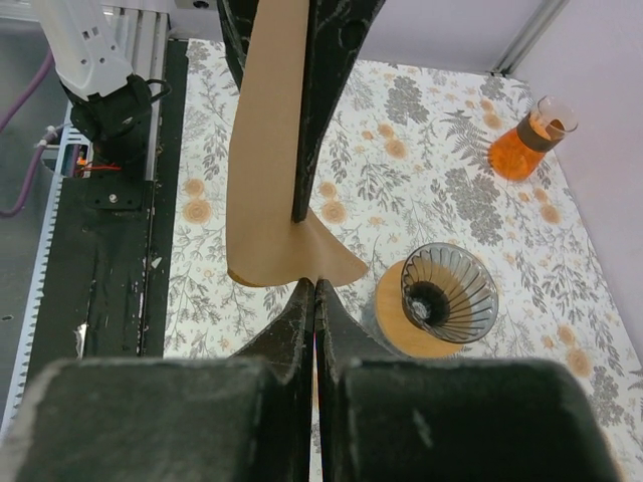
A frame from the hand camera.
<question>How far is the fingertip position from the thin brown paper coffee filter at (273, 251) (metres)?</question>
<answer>0.022</answer>
